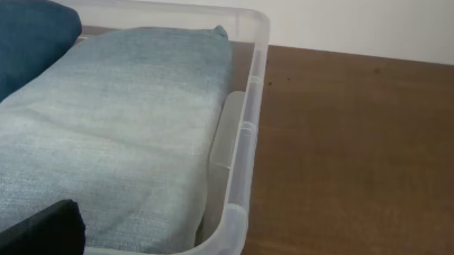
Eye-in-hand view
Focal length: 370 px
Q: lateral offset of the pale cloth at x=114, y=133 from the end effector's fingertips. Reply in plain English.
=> The arm's lateral step to align the jaws with the pale cloth at x=114, y=133 is 91 millimetres to the left.
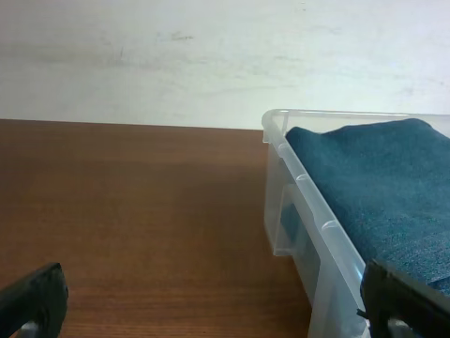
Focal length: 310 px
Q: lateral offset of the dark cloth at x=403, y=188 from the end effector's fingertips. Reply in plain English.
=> The arm's lateral step to align the jaws with the dark cloth at x=403, y=188 is 146 millimetres to the right.
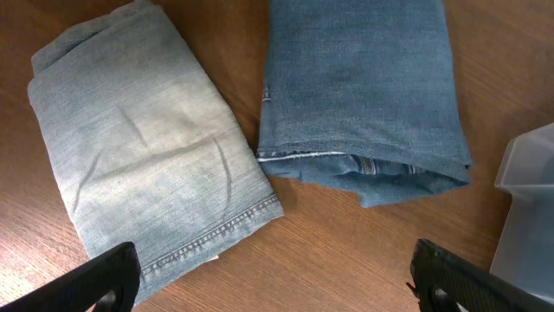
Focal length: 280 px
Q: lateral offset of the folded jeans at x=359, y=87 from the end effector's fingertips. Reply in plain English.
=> The arm's lateral step to align the jaws with the folded jeans at x=359, y=87 is 73 millimetres to the right.
